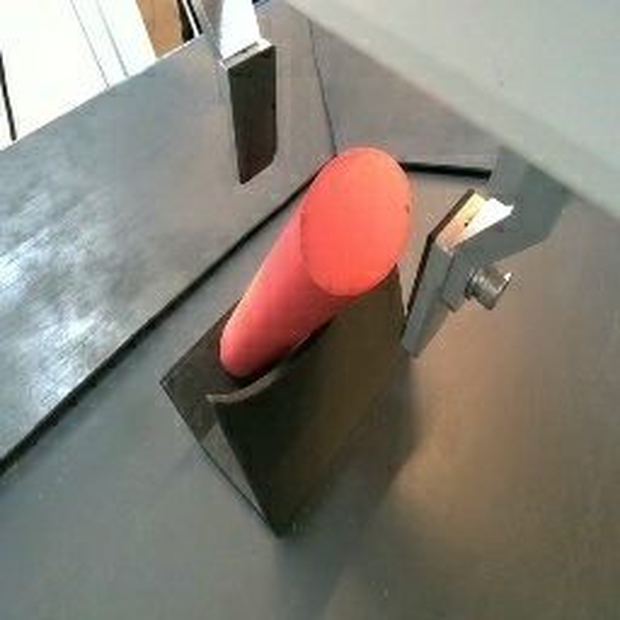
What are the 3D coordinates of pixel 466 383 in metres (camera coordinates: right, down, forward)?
(0.092, 0.030, 0.213)

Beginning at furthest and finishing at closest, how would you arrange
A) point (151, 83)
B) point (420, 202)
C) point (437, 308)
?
1. point (151, 83)
2. point (420, 202)
3. point (437, 308)

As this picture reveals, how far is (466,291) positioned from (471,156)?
279 mm

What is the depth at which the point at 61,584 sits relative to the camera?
0.709 feet

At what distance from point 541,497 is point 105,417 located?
298 mm

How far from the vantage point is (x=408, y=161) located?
0.395 metres

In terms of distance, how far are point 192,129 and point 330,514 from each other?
1.197 ft

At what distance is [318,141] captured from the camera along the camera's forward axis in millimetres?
480

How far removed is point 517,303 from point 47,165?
1.399 ft

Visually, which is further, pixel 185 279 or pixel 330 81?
pixel 330 81

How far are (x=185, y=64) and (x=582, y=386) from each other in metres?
0.466

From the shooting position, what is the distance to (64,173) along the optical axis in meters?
0.377

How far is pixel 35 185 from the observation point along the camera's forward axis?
365 millimetres

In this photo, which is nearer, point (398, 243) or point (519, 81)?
point (519, 81)

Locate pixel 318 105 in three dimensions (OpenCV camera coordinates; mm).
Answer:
(20, -205, 498)

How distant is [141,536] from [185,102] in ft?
1.186

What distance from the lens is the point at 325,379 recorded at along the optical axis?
0.191m

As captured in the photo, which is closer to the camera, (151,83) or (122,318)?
(122,318)

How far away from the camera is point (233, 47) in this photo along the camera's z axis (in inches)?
5.38

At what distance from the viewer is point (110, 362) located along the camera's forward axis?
1.167 feet

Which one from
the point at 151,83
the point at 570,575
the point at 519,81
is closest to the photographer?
the point at 519,81

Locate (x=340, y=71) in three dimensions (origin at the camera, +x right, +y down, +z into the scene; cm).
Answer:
(4.7, -22.9, 47.7)

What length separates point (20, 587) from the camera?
224 millimetres
